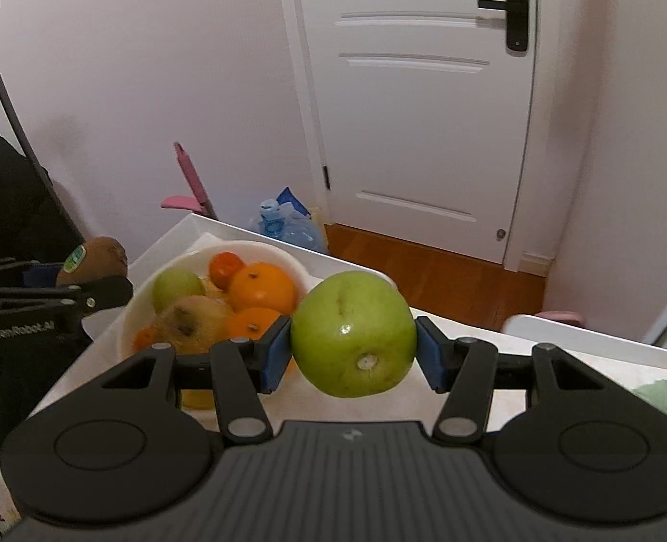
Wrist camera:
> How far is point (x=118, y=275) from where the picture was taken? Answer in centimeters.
19.2 centimeters
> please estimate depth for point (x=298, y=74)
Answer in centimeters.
113.0 centimeters
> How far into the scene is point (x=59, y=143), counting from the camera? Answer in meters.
0.564 meters
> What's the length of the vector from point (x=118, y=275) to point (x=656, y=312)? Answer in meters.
0.484 meters
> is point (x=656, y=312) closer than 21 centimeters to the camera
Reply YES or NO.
NO
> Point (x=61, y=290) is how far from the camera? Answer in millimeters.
145 millimeters
